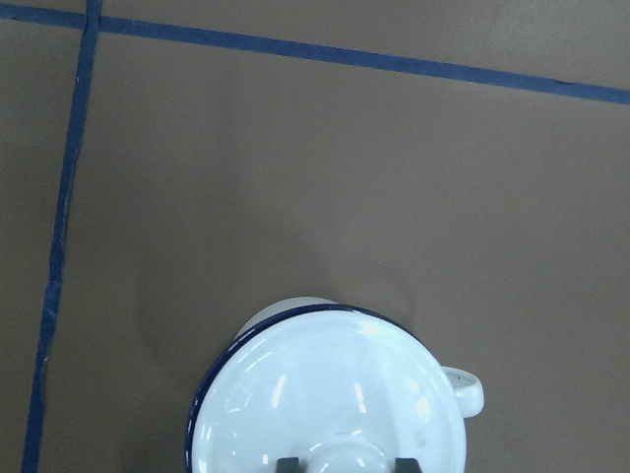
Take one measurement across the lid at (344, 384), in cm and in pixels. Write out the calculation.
Physical size: about 13.3 cm
Endpoints: (201, 384), (480, 384)
Size in pixels = 480 - 201 = 279 px
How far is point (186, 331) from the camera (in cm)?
28.0
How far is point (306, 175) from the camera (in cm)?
28.5
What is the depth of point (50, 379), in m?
0.275
